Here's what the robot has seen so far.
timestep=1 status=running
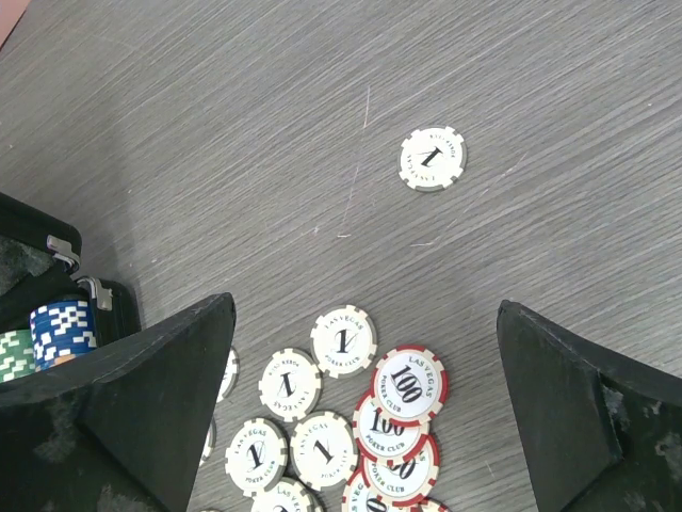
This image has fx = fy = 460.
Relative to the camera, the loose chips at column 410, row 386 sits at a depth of 23 centimetres.
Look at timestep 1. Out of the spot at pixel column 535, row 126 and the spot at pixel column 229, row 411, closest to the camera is the spot at pixel column 535, row 126.
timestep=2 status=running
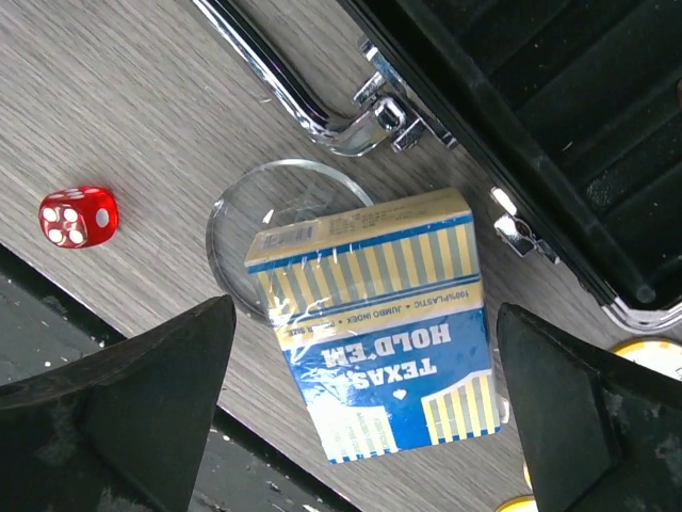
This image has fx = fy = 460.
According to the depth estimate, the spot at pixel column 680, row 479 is 6 centimetres from the camera.
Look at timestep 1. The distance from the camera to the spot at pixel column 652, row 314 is 20 centimetres.
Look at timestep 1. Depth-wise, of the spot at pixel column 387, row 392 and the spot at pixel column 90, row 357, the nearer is the spot at pixel column 90, row 357.
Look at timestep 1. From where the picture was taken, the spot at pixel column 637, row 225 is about 21 centimetres away.
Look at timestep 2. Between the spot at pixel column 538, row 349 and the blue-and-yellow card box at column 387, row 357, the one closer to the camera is the spot at pixel column 538, row 349.
